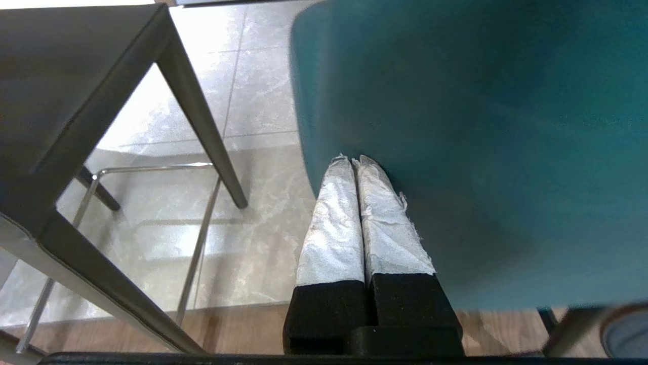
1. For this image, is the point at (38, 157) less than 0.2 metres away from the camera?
No.
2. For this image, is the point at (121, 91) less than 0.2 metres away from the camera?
No.
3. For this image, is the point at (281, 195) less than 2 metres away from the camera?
Yes.
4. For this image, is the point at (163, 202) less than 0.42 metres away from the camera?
No.
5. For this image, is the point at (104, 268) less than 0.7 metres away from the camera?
Yes.
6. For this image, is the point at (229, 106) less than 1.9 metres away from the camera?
Yes.
